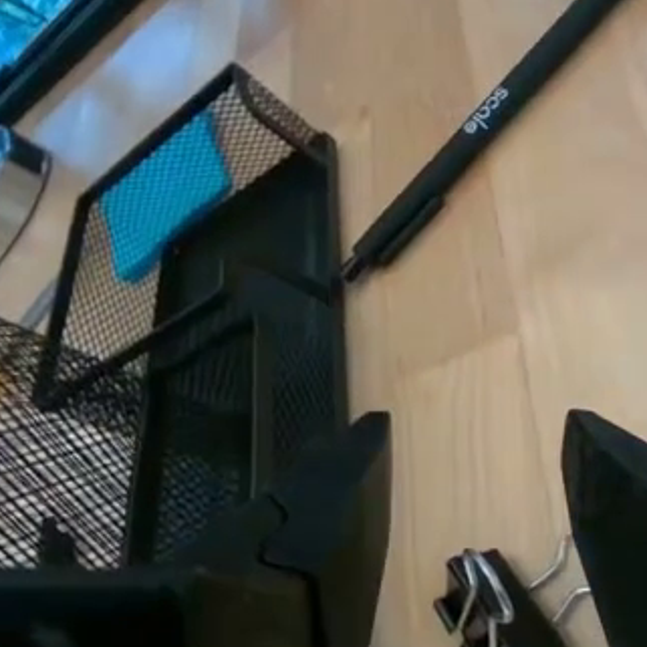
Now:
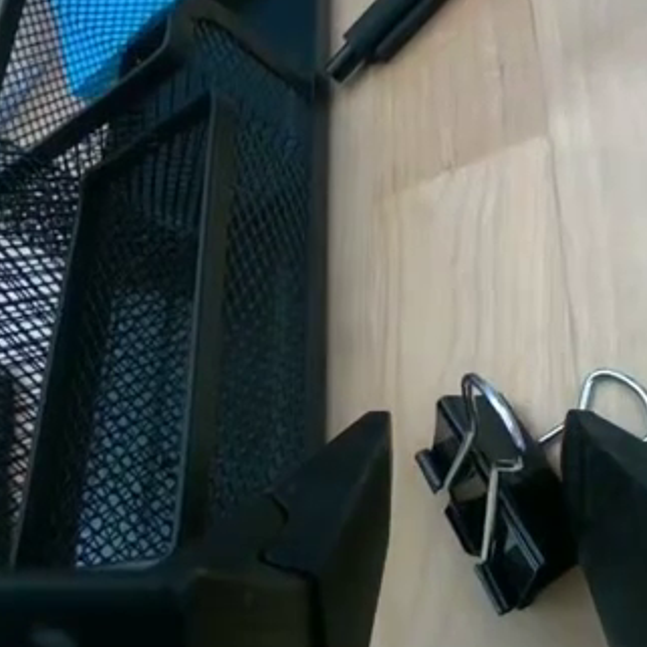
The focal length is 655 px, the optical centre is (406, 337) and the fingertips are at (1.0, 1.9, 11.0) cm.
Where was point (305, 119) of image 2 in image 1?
[325, 319]
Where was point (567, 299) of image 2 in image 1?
[541, 468]
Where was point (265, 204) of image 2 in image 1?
[294, 389]
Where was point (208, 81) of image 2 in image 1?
[250, 306]
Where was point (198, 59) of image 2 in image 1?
[242, 289]
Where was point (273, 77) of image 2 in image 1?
[297, 290]
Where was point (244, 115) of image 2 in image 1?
[279, 324]
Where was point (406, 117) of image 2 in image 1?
[406, 311]
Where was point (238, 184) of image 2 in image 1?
[274, 376]
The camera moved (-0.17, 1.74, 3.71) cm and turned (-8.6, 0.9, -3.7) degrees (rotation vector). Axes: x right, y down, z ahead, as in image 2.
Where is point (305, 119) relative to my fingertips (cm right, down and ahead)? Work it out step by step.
In image 1: (325, 319)
Lens distortion: small
Without the rotation = (325, 319) rotated by (8.6, -0.9, 3.7) degrees = (318, 214)
Shift in y = 214 - 119 = 95 px
Pixels from centre = 214 - 337 = -123 px
Depth = (focal length * move down - pixels from centre * move ahead) / shift = (655 * 1.74 - (-123) * 3.71) / 95 = (1139.7 - (-456.33)) / 95 = 1596.03 / 95 = 16.8 cm
Right of the camera = (x - centre x) * depth / focal length = (305 - 406) * 16.8 / 655 = -2.6 cm
Down from the camera = (y - centre y) * depth / focal length = (119 - 337) * 16.8 / 655 = -5.6 cm
Offset = (right, down, depth) - fingertips = (-2.6, -5.6, 16.8) - (1.0, 1.9, 11.0) = (-3.6, -7.5, 5.8) cm
Would closing now pinch that exact spot? no
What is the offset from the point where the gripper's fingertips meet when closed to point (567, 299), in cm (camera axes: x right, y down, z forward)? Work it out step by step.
In image 1: (541, 468)
Lens distortion: small
Without the rotation = (541, 468) rotated by (8.6, -0.9, 3.7) degrees = (522, 376)
Shift in y = 376 - 299 = 77 px
Pixels from centre = 376 - 337 = 39 px
Depth = (focal length * move down - pixels from centre * move ahead) / shift = (655 * 1.74 - 39 * 3.71) / 77 = (1139.7 - 144.69) / 77 = 995.01 / 77 = 12.9 cm
Right of the camera = (x - centre x) * depth / focal length = (567 - 406) * 12.9 / 655 = 3.2 cm
Down from the camera = (y - centre y) * depth / focal length = (299 - 337) * 12.9 / 655 = -0.7 cm
Offset = (right, down, depth) - fingertips = (3.2, -0.7, 12.9) - (1.0, 1.9, 11.0) = (2.2, -2.6, 1.9) cm
Would closing now pinch that exact spot? no
